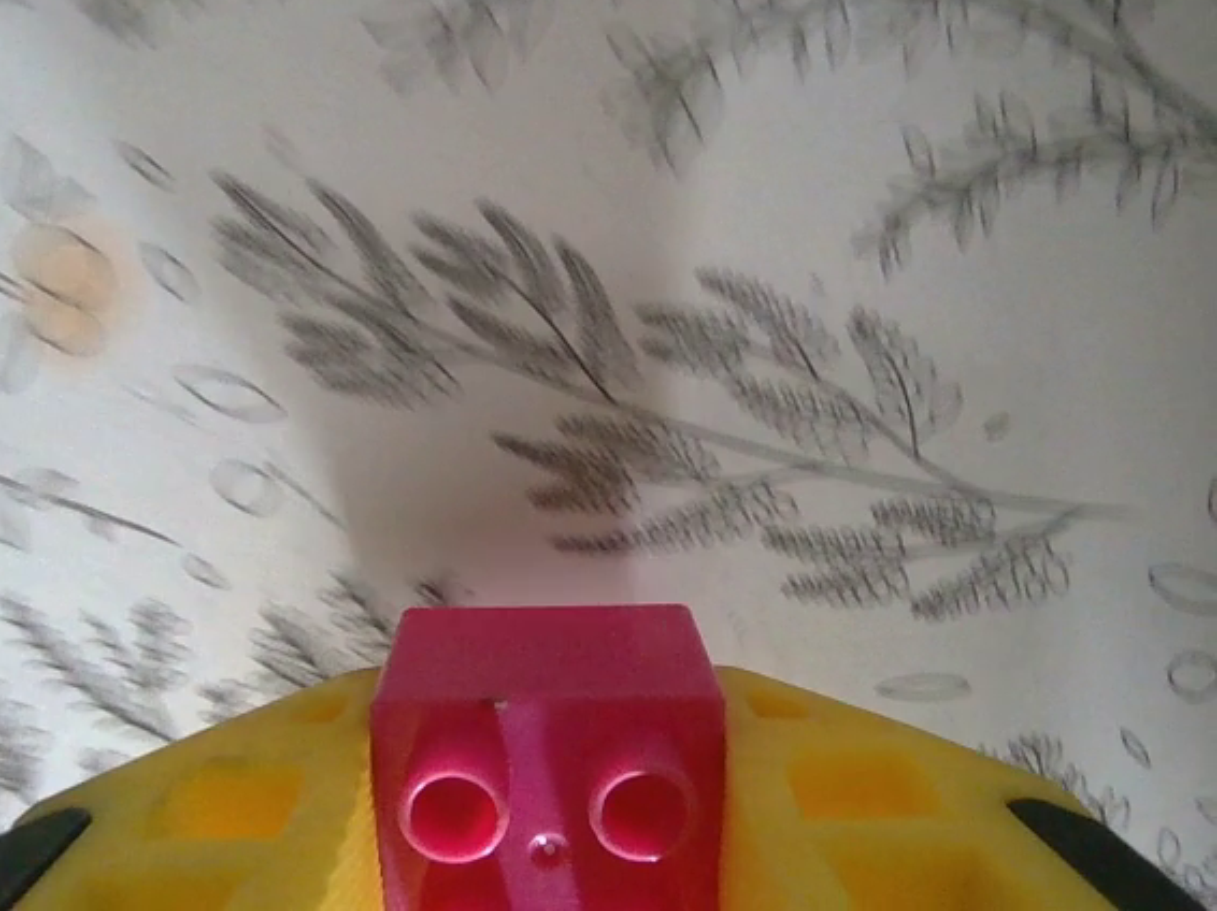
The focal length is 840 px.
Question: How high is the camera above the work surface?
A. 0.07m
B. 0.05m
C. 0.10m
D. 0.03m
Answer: C

